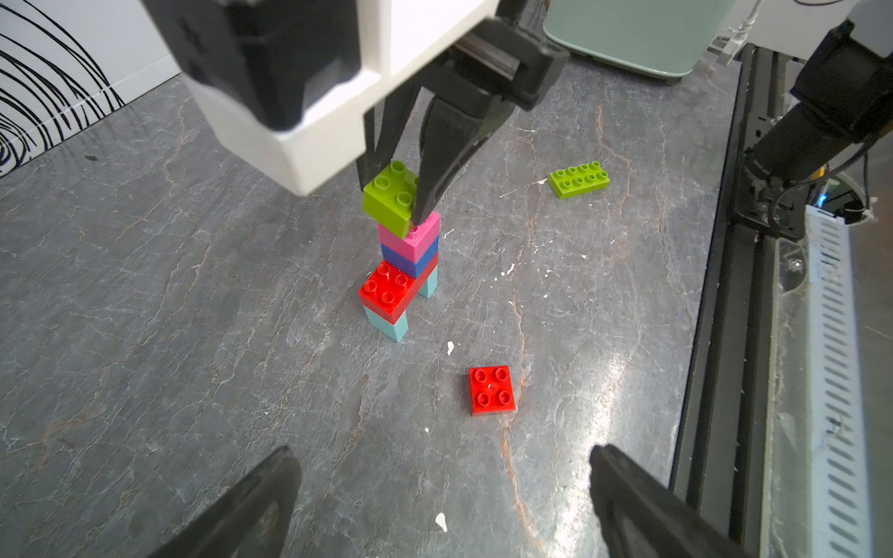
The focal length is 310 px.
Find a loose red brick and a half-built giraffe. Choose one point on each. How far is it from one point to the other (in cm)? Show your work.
Loose red brick: at (492, 391), depth ≈ 23.9 cm
Half-built giraffe: at (400, 285), depth ≈ 23.1 cm
Difference across the image ≈ 10.3 cm
Depth difference = 23.9 - 23.1 = 0.8 cm
Total distance = √(difference across the image² + depth difference²) = √(10.3² + 0.8²) = 10.3 cm
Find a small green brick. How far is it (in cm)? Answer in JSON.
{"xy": [389, 195], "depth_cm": 18.3}
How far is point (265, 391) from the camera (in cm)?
25.2
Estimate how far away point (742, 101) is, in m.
0.458
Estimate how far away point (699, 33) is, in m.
0.410
